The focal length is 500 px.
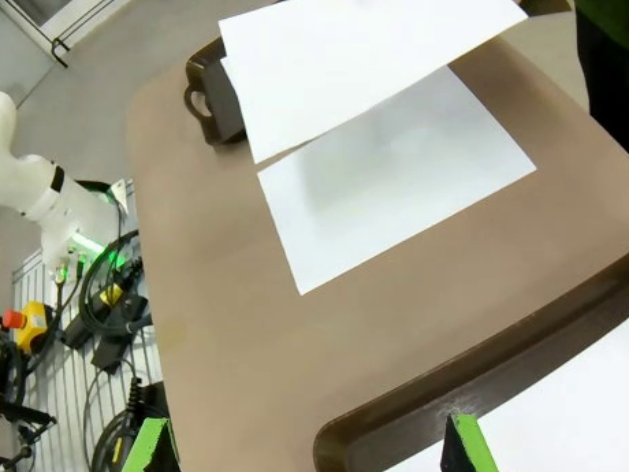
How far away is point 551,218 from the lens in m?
0.465

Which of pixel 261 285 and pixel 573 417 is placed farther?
pixel 261 285

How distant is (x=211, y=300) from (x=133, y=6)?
14.204ft

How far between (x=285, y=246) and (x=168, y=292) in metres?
0.174

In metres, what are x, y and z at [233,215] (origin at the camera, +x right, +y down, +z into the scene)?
(-0.108, -0.028, 0.650)

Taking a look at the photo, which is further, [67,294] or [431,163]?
[67,294]

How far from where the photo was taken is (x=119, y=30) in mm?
3786

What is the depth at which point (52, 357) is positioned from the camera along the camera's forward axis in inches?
34.99

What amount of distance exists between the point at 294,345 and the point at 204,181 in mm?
313

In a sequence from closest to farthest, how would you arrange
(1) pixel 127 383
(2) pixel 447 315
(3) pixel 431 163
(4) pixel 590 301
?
(4) pixel 590 301 → (2) pixel 447 315 → (3) pixel 431 163 → (1) pixel 127 383

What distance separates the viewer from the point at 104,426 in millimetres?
743

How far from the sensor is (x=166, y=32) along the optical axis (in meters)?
3.300

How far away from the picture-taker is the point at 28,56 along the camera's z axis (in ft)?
13.089

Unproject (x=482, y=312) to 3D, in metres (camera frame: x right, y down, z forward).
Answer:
(0.160, 0.071, 0.449)

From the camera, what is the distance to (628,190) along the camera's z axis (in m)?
0.442

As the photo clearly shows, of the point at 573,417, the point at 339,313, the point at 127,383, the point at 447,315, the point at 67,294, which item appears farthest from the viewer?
the point at 67,294

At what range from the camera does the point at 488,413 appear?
1.293 feet

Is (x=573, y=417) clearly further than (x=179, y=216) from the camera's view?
No

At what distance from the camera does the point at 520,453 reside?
0.364 m

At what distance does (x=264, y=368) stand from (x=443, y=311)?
199 mm

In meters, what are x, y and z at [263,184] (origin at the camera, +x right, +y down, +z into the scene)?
(-0.068, -0.070, 0.656)

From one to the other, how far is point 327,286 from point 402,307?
9.1cm

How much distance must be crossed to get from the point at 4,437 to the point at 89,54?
389.0cm
